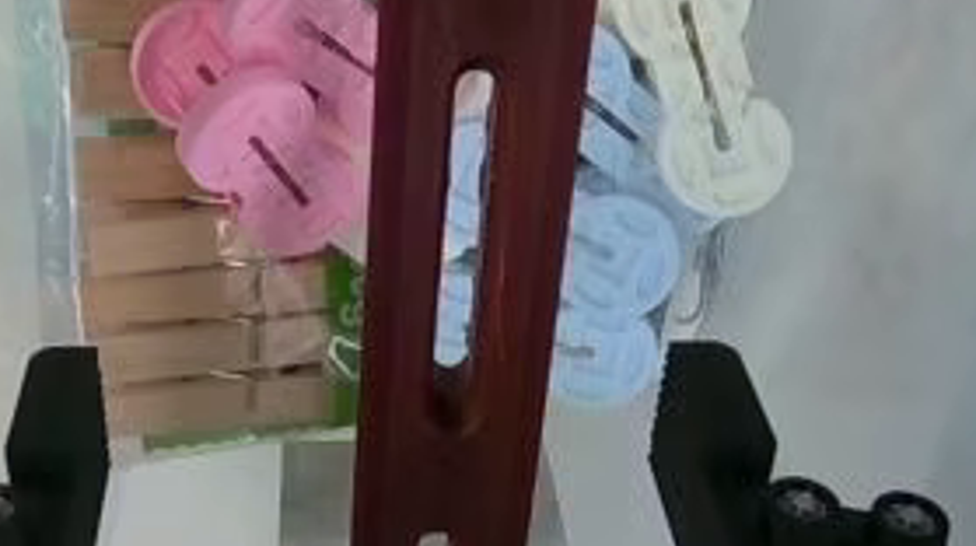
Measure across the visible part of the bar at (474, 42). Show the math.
Physical span ≈ 1.6 cm
Edges: (381, 37), (587, 50)
Span in pixels = √((587 − 381)² + (50 − 37)²) = 206 px
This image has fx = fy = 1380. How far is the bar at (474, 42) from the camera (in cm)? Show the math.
Depth = focal length × physical span / span in pixels = 1380 × 1.6 / 206 = 10.7 cm
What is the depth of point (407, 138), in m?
0.113
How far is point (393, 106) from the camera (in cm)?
11.3
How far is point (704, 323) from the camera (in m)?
0.301
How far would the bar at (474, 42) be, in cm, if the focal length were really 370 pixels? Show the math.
Depth = focal length × physical span / span in pixels = 370 × 1.6 / 206 = 2.9 cm
